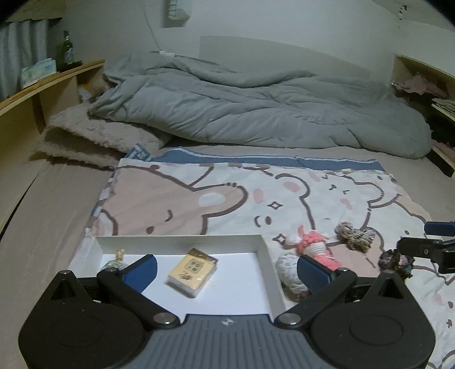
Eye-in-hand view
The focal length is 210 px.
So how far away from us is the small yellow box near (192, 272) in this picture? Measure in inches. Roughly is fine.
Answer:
13 in.
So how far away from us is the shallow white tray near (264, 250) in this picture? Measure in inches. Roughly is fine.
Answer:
14 in.
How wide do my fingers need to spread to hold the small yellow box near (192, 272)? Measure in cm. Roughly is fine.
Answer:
6 cm.
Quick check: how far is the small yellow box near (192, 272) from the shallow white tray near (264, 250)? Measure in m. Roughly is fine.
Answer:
0.13 m.
